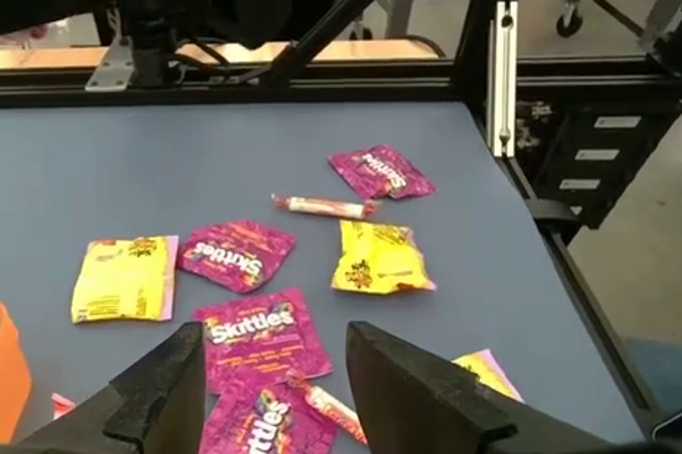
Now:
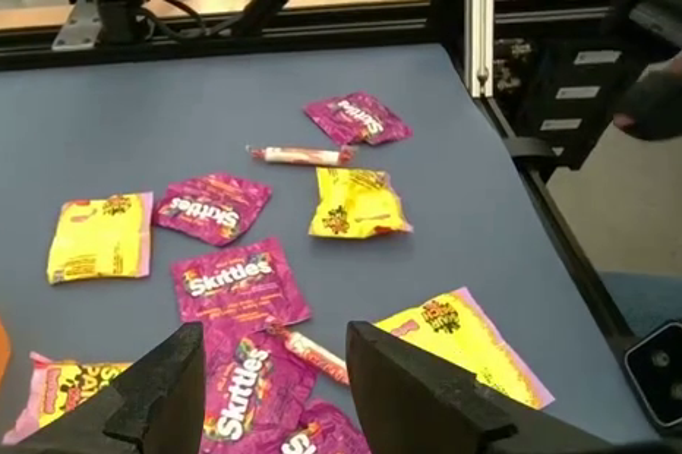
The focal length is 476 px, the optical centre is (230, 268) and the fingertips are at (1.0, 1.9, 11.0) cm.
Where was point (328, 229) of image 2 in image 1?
[351, 282]
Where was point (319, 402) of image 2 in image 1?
out of view
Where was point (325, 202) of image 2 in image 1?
[348, 255]
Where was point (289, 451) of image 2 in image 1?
out of view
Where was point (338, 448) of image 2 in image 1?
out of view
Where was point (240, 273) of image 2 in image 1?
[262, 322]
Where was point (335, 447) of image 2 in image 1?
out of view
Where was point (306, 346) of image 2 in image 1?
[327, 401]
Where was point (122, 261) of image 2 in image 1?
[145, 304]
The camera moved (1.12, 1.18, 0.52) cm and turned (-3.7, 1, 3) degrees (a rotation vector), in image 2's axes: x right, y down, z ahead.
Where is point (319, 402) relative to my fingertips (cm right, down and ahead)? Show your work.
In image 1: out of view, so can't triangulate
Depth ≈ 27.1 cm
Right of the camera = (x - centre x) × depth / focal length = (319 - 230) × 27.1 / 476 = 5.1 cm
Down from the camera = (y - centre y) × depth / focal length = (402 - 268) × 27.1 / 476 = 7.6 cm
Offset = (right, down, depth) - fingertips = (5.1, 7.6, 27.1) - (1.0, 1.9, 11.0) = (4.1, 5.7, 16.1) cm
Between the fingers? no
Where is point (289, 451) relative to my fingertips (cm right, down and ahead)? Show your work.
In image 1: out of view, so can't triangulate
Depth ≈ 24.6 cm
Right of the camera = (x - centre x) × depth / focal length = (289 - 230) × 24.6 / 476 = 3.0 cm
Down from the camera = (y - centre y) × depth / focal length = (451 - 268) × 24.6 / 476 = 9.5 cm
Offset = (right, down, depth) - fingertips = (3.0, 9.5, 24.6) - (1.0, 1.9, 11.0) = (2.0, 7.6, 13.6) cm
Between the fingers? no
